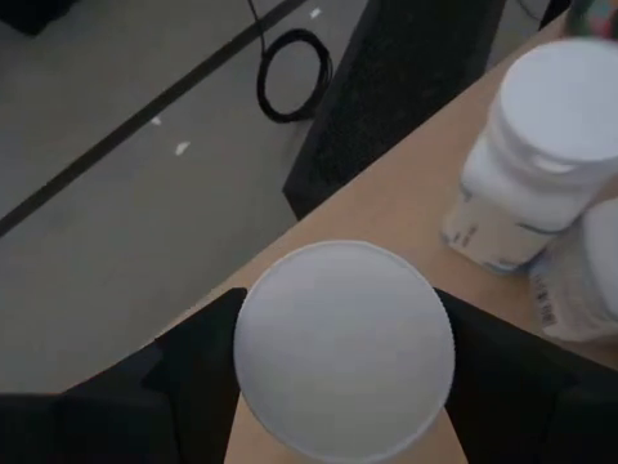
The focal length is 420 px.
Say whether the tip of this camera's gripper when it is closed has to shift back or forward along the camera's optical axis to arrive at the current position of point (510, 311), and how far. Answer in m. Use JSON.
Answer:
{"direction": "forward", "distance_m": 0.058}

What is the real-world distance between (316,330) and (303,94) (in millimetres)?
1393

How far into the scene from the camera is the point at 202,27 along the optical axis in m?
1.610

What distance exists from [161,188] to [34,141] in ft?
2.063

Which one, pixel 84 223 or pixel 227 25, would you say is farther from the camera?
pixel 227 25

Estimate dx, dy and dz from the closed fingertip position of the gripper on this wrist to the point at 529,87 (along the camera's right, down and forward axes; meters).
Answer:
(0.052, -0.059, 0.002)

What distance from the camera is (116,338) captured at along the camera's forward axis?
123.9 cm

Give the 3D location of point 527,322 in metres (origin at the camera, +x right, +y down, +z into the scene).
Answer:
(0.086, 0.036, 0.165)

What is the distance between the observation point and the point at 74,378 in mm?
1218

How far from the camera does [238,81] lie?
1.491 m

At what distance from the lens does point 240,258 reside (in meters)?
1.257

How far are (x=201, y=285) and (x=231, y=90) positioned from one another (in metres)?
0.705

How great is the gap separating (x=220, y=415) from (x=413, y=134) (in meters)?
0.164

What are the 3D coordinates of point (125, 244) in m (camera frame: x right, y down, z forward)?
(-0.602, 0.040, 1.347)

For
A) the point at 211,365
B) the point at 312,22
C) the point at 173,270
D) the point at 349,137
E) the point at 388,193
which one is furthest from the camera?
the point at 312,22

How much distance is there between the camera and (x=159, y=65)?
62.44 inches

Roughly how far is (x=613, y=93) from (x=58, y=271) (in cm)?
155.8

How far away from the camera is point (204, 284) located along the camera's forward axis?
124.8 centimetres

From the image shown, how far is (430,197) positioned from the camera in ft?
0.621

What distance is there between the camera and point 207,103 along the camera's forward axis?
1.481 m

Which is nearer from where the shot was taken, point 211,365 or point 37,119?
point 211,365

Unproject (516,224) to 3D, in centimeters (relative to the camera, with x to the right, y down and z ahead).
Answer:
(6.4, -0.2, 13.1)

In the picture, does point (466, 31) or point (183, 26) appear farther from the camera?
point (183, 26)

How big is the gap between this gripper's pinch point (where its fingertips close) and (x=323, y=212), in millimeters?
92

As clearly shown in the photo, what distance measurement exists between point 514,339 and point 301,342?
0.040 meters

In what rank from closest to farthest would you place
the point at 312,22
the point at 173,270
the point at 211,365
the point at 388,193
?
the point at 211,365 → the point at 388,193 → the point at 173,270 → the point at 312,22

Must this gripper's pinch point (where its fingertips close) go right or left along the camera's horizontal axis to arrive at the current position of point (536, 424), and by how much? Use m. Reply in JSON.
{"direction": "right", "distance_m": 0.027}
